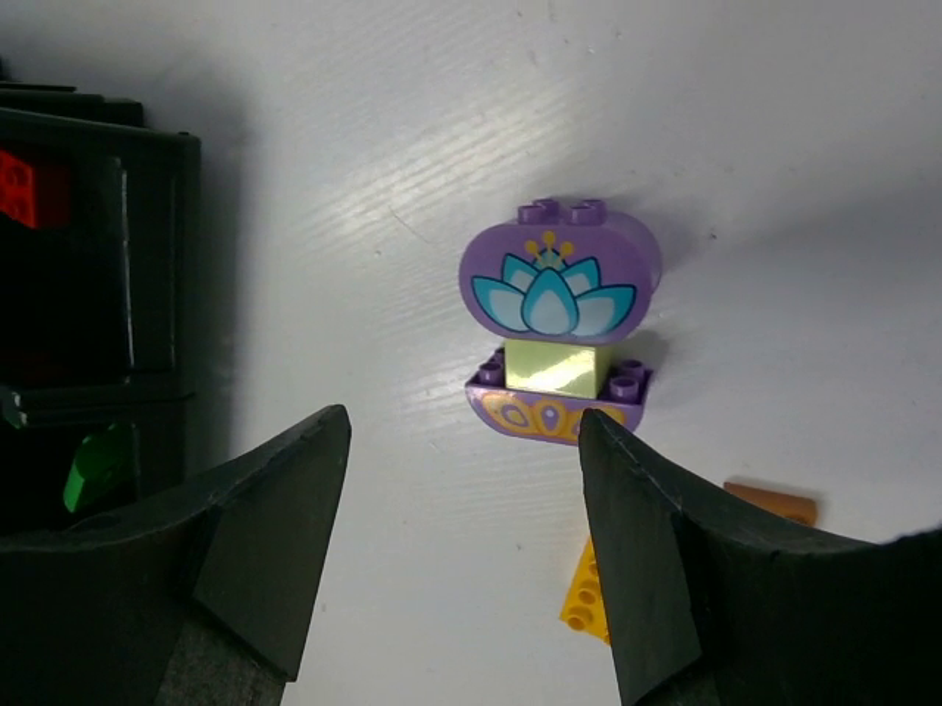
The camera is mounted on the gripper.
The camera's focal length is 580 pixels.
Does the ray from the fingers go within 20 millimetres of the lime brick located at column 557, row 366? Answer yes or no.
No
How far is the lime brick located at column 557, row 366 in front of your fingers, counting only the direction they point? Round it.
0.04 metres ahead.
